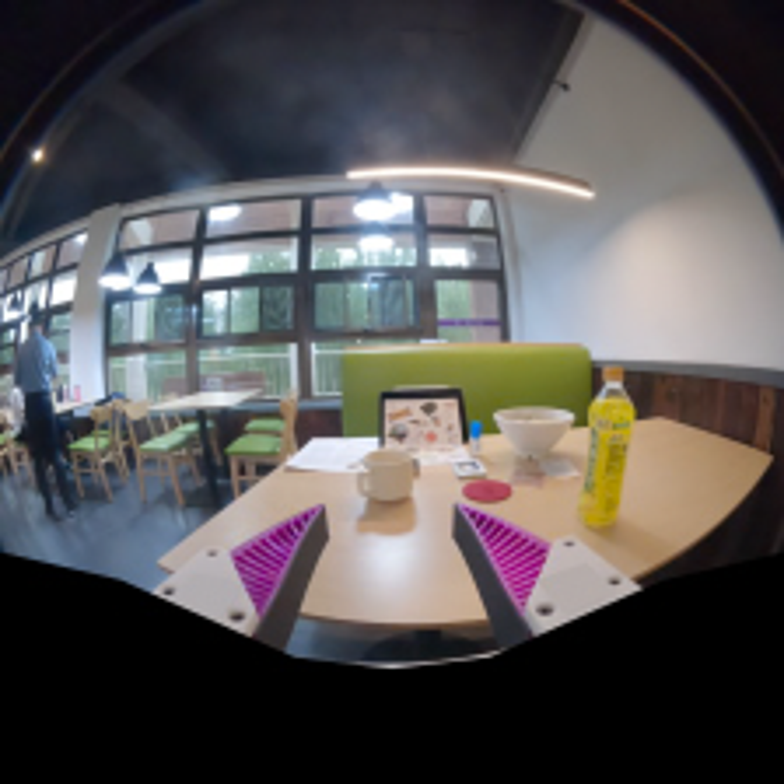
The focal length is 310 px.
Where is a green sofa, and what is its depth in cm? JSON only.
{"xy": [467, 379], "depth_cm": 141.6}
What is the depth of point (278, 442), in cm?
201.8
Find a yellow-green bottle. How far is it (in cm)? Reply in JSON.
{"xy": [610, 453], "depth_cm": 31.7}
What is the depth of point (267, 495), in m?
0.511
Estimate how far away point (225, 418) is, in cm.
262.7
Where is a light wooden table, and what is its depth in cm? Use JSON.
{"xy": [393, 561], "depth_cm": 32.7}
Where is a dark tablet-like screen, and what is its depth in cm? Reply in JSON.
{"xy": [421, 418], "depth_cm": 87.7}
